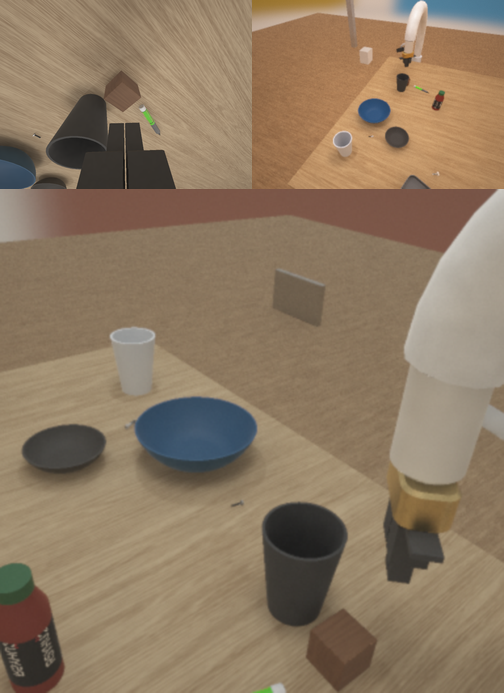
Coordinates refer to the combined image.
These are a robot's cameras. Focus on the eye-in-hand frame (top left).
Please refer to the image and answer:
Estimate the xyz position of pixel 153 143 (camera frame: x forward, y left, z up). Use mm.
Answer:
(327, -75, -133)

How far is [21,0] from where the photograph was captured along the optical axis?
0.145m

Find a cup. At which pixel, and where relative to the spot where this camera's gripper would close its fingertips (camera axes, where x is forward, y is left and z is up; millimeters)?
(81,126), offset (49, 54, -11)

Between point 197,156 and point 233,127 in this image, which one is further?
point 197,156

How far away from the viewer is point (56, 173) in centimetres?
39.2

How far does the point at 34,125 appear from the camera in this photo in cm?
26.4

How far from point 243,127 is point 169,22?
1.108 feet

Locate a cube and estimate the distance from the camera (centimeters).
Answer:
(122, 92), 17.8 centimeters

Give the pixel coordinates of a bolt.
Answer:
[36,135]

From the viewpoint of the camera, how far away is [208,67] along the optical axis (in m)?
0.209

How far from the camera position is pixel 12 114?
0.793ft

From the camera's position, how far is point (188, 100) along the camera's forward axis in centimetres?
24.8

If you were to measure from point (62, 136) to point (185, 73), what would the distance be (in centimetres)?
21.2

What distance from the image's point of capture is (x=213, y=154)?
38.1 centimetres

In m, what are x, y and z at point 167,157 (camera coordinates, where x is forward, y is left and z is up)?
(0.377, -0.130, -0.201)

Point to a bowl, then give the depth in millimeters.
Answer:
[15,172], 337 millimeters

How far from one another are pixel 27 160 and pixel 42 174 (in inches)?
6.04

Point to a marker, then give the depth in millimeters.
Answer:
(149, 118), 256 millimeters

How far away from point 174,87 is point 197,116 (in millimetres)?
109

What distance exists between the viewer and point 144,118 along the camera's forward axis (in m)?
0.272

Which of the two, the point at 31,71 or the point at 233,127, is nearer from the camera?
the point at 31,71

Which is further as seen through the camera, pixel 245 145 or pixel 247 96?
pixel 245 145
